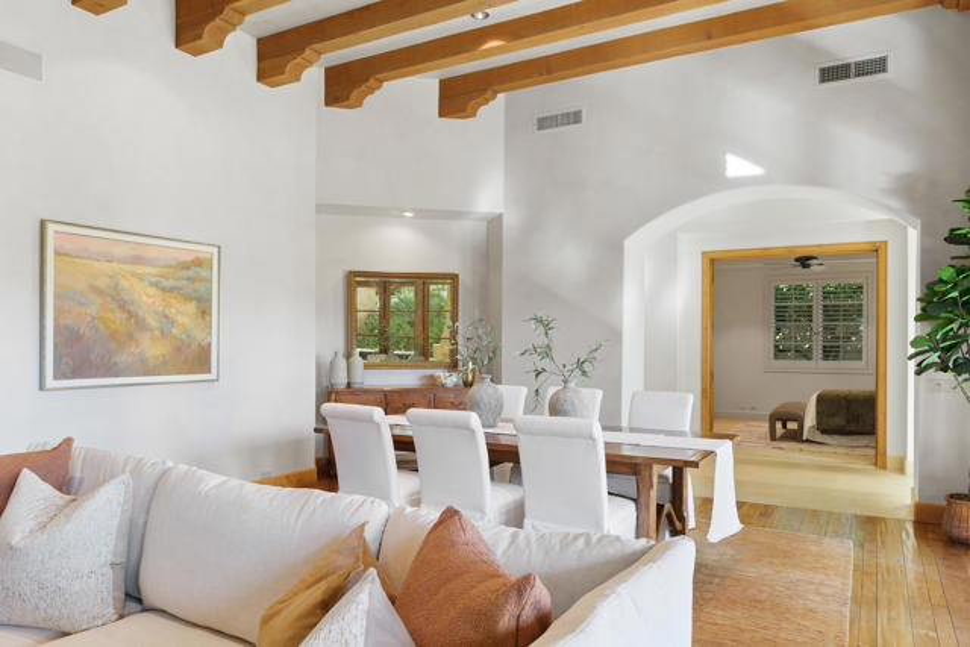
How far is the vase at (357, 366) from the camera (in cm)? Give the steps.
Endpoints: (356, 348), (356, 388)
Physical span ≈ 41.2 cm
Span in the image = 388 − 348 = 40 px
Focal length ≈ 670 px
Depth = focal length × physical span / span in the image = 670 × 41.2 / 40 = 690.1 cm
